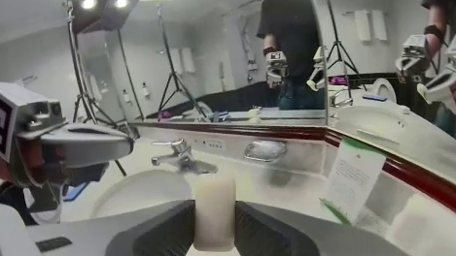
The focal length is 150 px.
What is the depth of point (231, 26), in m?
1.94
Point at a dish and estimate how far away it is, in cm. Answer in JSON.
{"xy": [266, 150], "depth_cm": 36.0}
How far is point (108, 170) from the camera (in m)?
0.64
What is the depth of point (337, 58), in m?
0.94
